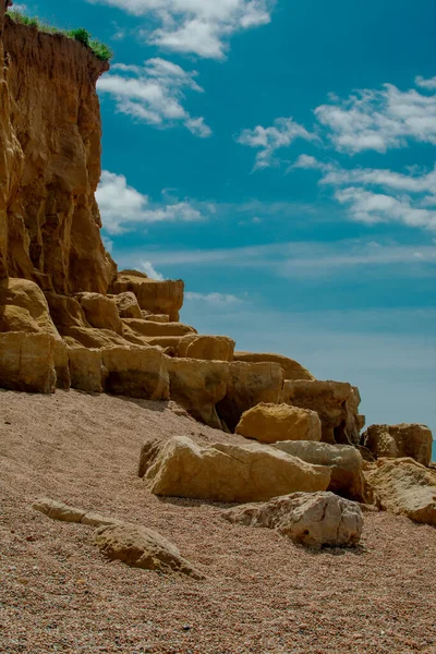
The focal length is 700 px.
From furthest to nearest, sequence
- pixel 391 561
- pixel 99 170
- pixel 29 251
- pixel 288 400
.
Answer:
pixel 99 170 → pixel 29 251 → pixel 288 400 → pixel 391 561

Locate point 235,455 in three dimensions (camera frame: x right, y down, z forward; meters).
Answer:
(0.19, 1.37, 7.52)

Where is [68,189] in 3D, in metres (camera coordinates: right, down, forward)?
(-4.77, -4.39, 22.42)

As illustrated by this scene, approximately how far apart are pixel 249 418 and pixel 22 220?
10104mm

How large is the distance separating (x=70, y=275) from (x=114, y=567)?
19.4 metres

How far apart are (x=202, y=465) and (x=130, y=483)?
2.59ft

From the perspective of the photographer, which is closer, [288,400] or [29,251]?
[288,400]

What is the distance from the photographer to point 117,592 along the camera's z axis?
4.06m

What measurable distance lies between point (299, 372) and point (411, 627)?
16513 mm

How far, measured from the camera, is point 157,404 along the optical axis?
13273 mm

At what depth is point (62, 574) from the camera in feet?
13.6

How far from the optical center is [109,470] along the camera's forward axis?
309 inches

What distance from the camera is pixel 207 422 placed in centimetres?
1434

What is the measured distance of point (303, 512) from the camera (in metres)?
6.07

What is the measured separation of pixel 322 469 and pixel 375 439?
1136 cm

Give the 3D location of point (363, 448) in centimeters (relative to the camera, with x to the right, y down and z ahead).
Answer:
(378, 316, 1833)

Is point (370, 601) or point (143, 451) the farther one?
point (143, 451)

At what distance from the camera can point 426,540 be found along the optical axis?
6938mm

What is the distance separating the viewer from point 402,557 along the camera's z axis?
6094 mm

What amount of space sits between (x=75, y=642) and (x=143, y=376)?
10434 millimetres

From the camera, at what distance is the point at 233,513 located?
656 centimetres

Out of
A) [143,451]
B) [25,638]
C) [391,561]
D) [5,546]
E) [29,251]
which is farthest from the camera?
[29,251]

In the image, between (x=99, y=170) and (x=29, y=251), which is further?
(x=99, y=170)
